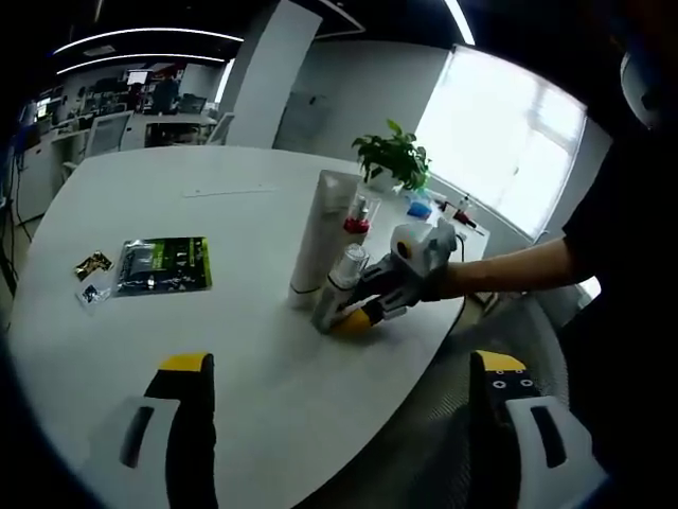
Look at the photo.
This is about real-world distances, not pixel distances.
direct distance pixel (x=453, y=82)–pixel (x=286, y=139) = 2.859 m.
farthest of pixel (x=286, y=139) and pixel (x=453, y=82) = Pixel (x=286, y=139).
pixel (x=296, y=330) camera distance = 0.269 m.
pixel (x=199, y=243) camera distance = 0.323 m.
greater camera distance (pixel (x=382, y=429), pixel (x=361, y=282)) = Pixel (x=361, y=282).
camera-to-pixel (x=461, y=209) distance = 1.425 m.
